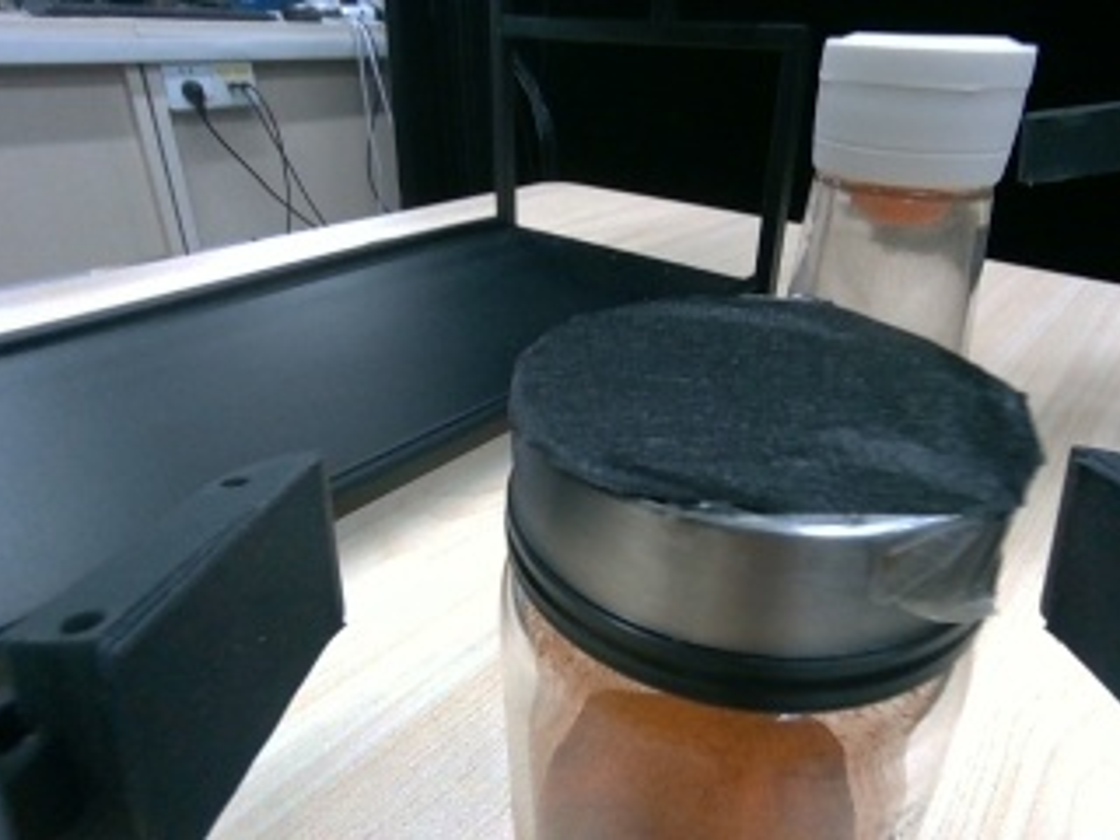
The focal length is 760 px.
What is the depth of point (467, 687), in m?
0.179
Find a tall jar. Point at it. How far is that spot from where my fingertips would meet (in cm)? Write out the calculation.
Where the fingertips would meet: pixel (694, 471), depth ~ 11.4 cm
Tall jar: pixel (922, 96), depth ~ 20.1 cm
Ahead = object depth - fingertip depth = 20.1 - 11.4 = 8.7 cm
Right of the fingertips ~ 6.8 cm
Down from the fingertips ~ -9.4 cm
Total distance = sqrt(ahead**2 + right**2 + down**2) = sqrt(8.7**2 + 6.8**2 + (-9.4)**2) = 14.5 cm
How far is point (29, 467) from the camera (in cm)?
25.2
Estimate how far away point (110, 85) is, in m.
1.329
